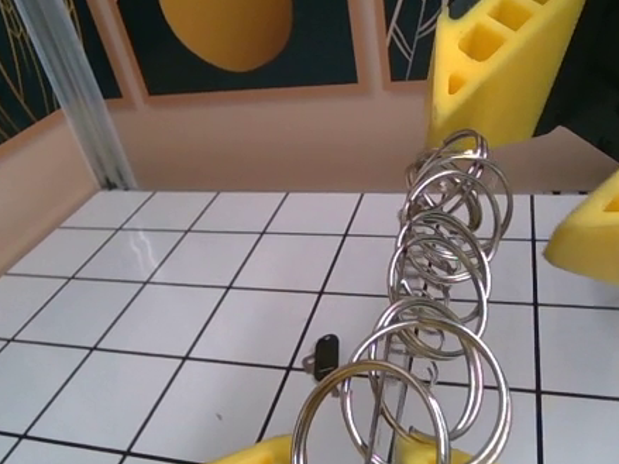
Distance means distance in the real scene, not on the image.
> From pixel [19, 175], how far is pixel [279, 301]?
433 mm.
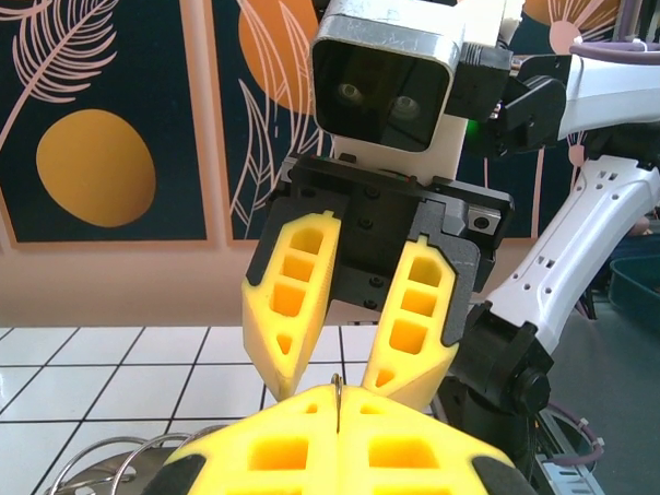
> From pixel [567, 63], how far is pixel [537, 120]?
59 mm.
